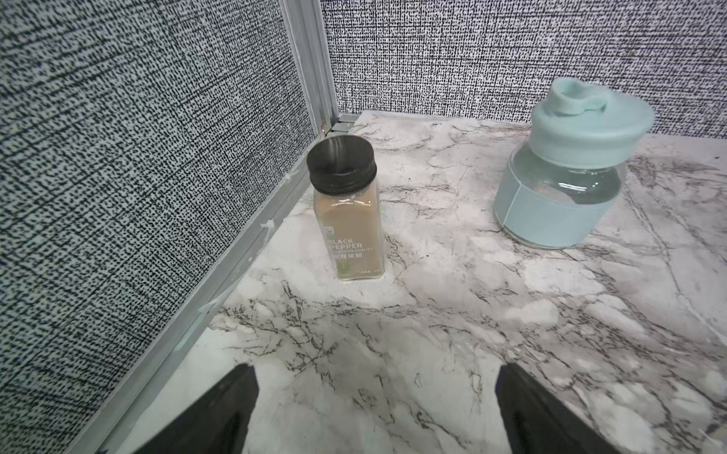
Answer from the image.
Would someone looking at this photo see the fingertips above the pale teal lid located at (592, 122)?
No.

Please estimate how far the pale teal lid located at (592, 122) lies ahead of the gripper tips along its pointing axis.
10.7 cm.

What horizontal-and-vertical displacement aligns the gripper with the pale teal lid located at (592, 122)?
Right 13.7 cm, then up 7.4 cm.

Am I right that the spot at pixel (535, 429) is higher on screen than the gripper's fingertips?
No.

